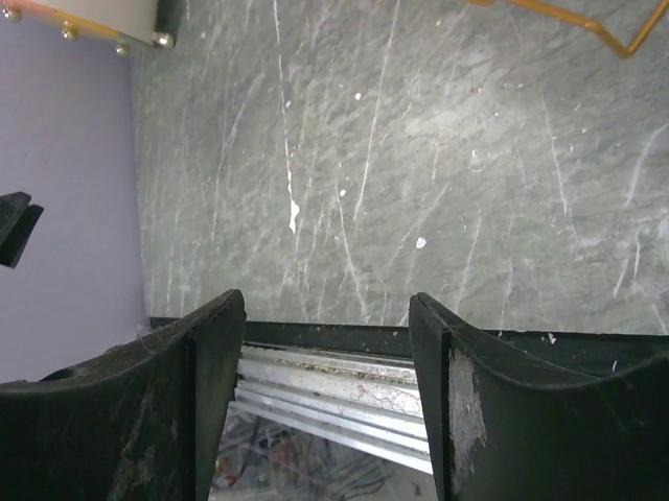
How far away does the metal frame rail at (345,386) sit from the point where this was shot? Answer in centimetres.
The distance from the camera to the metal frame rail at (345,386) is 42.1 centimetres.

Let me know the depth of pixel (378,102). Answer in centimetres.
Relative to the camera, pixel (378,102) sits at a depth of 38.1 centimetres.

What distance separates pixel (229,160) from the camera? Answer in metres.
Pixel (229,160) appears at a camera distance of 0.574 metres.

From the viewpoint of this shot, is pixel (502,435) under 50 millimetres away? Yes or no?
no

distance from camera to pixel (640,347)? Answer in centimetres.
Looking through the camera, pixel (640,347) is about 24.7 centimetres away.

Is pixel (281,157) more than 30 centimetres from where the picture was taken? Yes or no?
yes

